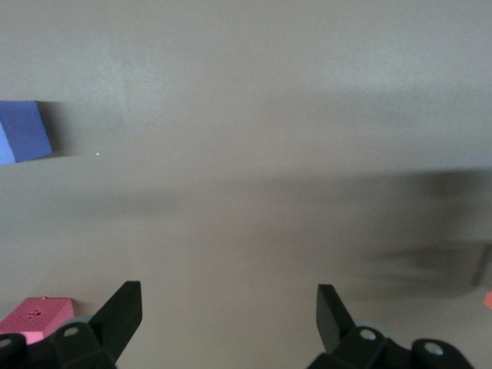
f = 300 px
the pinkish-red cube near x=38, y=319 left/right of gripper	Left
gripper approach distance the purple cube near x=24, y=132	14.3 cm
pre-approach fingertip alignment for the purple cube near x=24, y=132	21.6 cm left and 10.6 cm up
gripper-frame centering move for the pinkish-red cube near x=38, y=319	24.5 cm left and 11.5 cm down
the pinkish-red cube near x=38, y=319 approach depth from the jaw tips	18.6 cm
